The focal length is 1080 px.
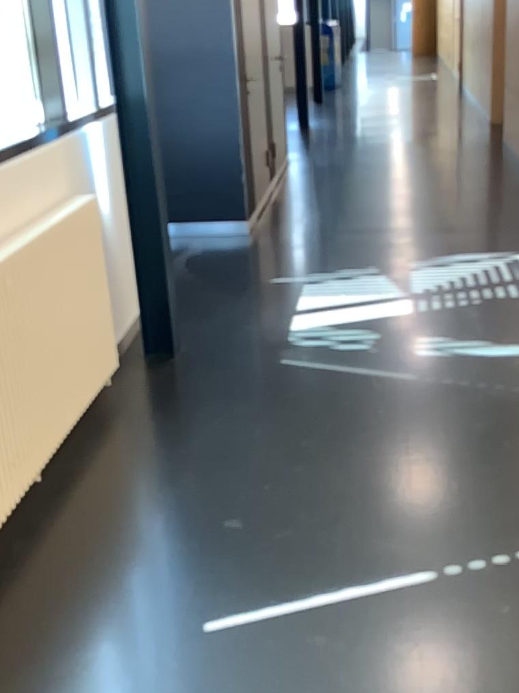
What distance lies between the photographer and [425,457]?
388cm

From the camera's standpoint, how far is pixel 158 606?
3010mm

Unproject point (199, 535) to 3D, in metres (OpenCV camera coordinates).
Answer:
(-0.19, 0.60, 3.41)

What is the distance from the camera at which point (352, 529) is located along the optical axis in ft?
11.1

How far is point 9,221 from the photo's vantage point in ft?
12.4

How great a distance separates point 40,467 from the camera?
3.86 metres

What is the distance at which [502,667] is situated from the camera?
2609 mm

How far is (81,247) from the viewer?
174 inches

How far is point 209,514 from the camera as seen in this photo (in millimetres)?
3550

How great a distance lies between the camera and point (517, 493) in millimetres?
3543

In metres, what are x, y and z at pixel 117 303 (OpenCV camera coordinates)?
(-0.64, -0.19, 4.93)
